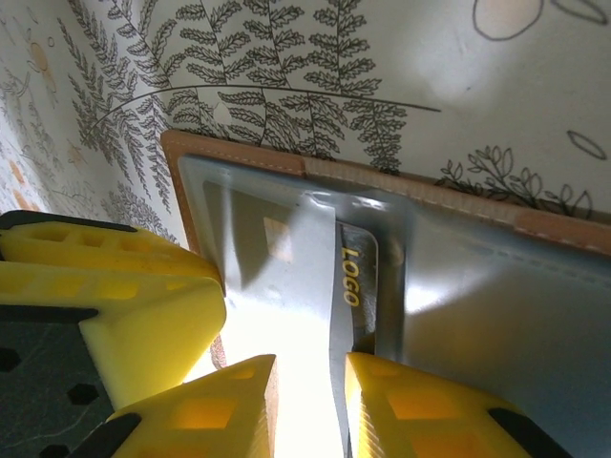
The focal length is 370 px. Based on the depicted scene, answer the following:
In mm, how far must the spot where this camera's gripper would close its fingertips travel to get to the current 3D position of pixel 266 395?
23

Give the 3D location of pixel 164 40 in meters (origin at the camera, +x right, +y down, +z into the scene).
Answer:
(-0.038, -0.050, 0.098)

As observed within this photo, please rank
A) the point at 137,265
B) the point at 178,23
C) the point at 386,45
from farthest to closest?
the point at 137,265
the point at 178,23
the point at 386,45

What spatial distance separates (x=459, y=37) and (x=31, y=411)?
11.0 centimetres

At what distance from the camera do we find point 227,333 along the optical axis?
0.466 feet

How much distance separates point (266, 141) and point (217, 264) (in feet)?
0.162

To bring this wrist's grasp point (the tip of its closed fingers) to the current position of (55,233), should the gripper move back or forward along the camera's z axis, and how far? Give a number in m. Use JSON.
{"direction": "forward", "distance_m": 0.022}

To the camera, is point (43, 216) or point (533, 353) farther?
point (43, 216)

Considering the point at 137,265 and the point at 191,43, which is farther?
the point at 137,265

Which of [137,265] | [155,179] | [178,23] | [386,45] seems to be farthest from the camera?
[155,179]

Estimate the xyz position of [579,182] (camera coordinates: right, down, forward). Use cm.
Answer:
(3.9, -0.7, 5.3)

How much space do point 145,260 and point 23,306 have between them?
0.121ft

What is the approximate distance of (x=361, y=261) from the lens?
0.079m

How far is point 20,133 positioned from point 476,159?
0.878 feet

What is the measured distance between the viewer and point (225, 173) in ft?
0.320

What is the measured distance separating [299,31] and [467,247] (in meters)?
0.051

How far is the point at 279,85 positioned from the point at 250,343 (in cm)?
9.0

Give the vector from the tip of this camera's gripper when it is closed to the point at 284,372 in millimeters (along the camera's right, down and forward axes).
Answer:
(-9, 13, 33)

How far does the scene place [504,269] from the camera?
5.9cm

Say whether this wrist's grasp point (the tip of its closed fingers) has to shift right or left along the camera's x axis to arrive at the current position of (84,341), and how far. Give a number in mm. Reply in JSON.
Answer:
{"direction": "left", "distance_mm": 49}

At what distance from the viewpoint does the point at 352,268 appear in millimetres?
81

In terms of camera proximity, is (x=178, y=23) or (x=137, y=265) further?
(x=137, y=265)

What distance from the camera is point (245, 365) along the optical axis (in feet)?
0.271

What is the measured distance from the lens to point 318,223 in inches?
3.22

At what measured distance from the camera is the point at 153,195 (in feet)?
0.475

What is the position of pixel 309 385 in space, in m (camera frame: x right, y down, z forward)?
(0.000, 0.050, 0.119)

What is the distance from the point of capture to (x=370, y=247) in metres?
0.075
